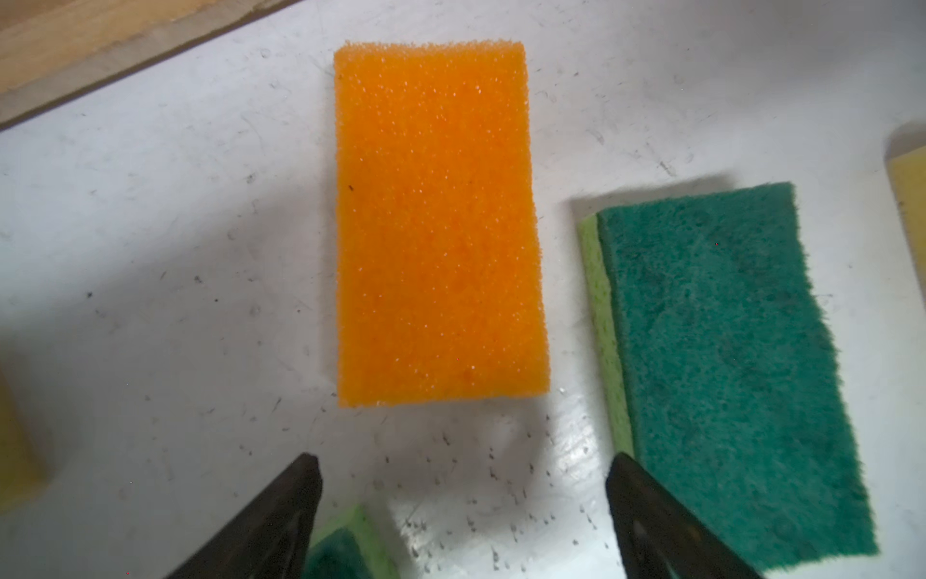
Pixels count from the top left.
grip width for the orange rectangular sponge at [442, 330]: 0.07 m
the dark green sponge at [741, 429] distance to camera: 0.10 m
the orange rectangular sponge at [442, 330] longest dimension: 0.11 m
